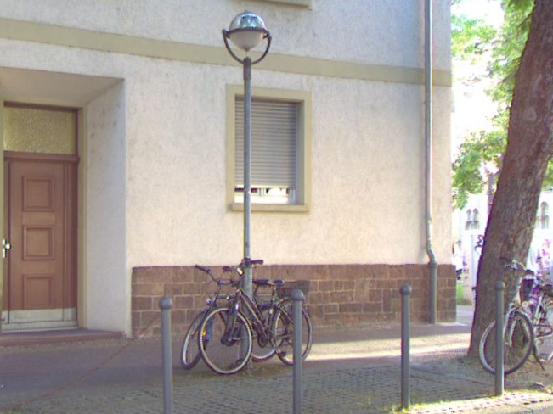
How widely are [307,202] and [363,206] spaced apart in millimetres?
1097

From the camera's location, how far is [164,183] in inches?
459

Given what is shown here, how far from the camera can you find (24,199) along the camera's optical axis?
436 inches

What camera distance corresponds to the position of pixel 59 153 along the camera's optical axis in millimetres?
11352

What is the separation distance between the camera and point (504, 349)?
33.2ft

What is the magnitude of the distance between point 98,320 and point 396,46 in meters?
6.41

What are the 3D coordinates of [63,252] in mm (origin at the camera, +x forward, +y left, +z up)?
(11444, 2962, -609)

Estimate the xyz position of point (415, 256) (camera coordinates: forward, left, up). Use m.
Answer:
(14.12, -2.15, -0.77)

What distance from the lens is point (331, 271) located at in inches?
521

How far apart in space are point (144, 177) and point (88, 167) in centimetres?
83

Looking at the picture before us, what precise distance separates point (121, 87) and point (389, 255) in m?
5.11

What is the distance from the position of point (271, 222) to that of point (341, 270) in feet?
4.58

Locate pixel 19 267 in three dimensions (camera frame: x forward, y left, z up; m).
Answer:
(11.00, 3.47, -0.79)

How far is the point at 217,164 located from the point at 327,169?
1.94 m

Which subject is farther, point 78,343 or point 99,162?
point 99,162

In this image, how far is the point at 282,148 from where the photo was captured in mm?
13019

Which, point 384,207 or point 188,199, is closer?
point 188,199

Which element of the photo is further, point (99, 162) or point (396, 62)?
point (396, 62)

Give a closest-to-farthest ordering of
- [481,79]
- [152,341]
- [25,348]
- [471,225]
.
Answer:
[25,348]
[152,341]
[481,79]
[471,225]

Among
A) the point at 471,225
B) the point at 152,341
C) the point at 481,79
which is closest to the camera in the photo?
the point at 152,341

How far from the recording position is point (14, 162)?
11.0 meters

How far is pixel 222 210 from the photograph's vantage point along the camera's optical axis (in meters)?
12.2

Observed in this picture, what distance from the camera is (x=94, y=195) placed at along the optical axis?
1149cm
